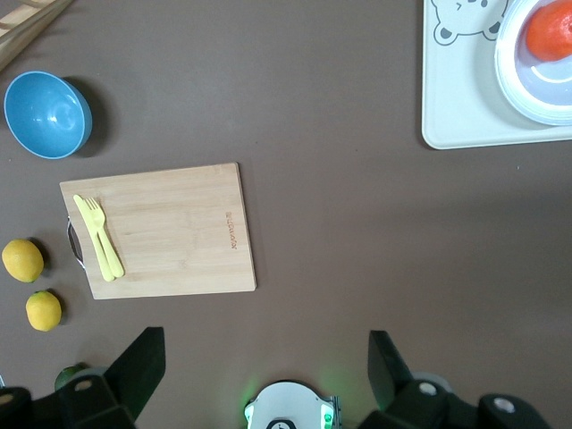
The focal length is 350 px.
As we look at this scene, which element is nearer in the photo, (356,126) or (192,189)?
(356,126)

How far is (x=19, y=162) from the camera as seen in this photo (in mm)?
629

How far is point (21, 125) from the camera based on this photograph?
0.569 meters

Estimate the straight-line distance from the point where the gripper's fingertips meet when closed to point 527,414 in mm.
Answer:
104

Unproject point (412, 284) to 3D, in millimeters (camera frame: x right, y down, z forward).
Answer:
(226, 121, 631)

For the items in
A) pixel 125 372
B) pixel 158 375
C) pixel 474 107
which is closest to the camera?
pixel 125 372

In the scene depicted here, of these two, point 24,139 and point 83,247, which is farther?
point 83,247

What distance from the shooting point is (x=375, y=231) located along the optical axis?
1.999 feet

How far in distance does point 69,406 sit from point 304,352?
63.9cm

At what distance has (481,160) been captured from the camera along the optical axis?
55.9 cm

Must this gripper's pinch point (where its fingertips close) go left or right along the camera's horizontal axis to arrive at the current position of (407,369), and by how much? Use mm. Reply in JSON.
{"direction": "right", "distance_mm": 51}

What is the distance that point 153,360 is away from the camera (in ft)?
0.458

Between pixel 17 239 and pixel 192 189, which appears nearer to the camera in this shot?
pixel 192 189

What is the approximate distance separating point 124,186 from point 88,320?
1.033 ft

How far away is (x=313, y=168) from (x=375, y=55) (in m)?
0.199

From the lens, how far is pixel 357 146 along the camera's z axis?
57.1cm

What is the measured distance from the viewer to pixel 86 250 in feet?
2.148

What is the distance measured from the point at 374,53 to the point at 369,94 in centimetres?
6.0

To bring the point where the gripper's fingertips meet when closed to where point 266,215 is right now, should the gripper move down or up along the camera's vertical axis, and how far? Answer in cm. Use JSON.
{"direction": "up", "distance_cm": 6.7}

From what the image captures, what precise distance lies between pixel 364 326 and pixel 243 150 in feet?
1.308

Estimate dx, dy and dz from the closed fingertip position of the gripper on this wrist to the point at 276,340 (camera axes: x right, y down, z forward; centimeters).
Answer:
(-1.4, 18.2, 52.5)

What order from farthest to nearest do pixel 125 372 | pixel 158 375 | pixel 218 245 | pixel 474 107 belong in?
pixel 218 245 > pixel 474 107 > pixel 158 375 > pixel 125 372

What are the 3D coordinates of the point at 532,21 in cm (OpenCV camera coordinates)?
(34.9, -28.1, 49.3)

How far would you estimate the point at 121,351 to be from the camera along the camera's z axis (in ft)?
2.394

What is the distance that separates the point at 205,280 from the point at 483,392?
0.592 metres

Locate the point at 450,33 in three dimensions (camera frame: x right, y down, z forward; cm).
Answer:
(24.1, -27.6, 51.3)

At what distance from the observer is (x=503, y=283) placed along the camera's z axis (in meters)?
0.613
